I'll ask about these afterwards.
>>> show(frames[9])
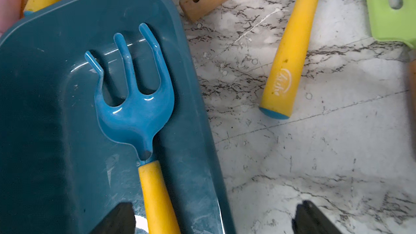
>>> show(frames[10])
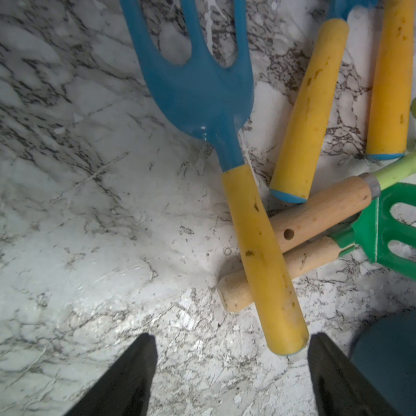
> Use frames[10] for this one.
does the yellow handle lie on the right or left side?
right
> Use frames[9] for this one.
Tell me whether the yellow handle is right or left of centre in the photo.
right
